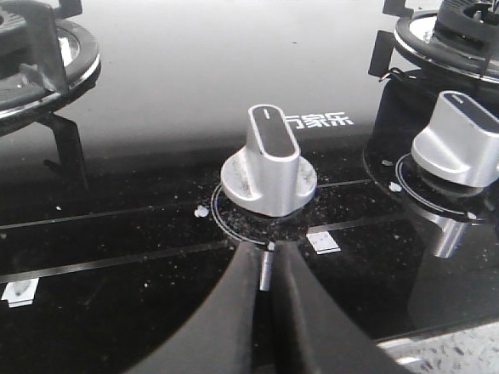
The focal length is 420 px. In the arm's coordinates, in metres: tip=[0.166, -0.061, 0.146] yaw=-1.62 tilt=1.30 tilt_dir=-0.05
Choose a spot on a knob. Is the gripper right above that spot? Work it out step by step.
Knob: pixel (268, 178)
Going straight down, the gripper lands at: (258, 344)
Gap right in the picture ≈ 0.001 m
Gap up in the picture ≈ 0.054 m
Picture right, in the arm's axes = (cos(yaw), sin(yaw)) = (cos(-1.62), sin(-1.62)) = (-0.049, -0.999)
Picture up, in the arm's axes = (-sin(yaw), cos(yaw)) = (0.999, -0.049)
Move = gap right · picture right + gap up · picture up = 0.001 · (-0.049, -0.999) + 0.054 · (0.999, -0.049) = (0.054, -0.004) m
Target = tip + move = (0.166, -0.061) + (0.054, -0.004) = (0.220, -0.065) m
Distance to move = √(0.054² + (-0.004)²) = 0.054 m
Lined up (within 0.02 m)? 0.054 ≥ 0.02, so no
